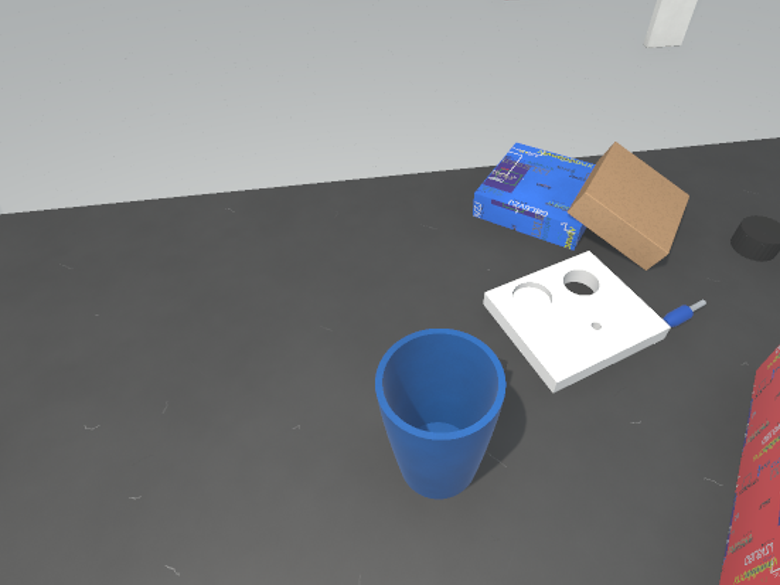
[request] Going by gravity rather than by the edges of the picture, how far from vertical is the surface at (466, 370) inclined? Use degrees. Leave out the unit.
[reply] 4
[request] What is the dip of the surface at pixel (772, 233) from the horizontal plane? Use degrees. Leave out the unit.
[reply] 0
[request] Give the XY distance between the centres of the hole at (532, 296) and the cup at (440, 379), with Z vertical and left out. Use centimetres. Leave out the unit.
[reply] 13.2
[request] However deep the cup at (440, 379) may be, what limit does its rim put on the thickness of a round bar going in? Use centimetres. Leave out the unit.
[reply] 5.1
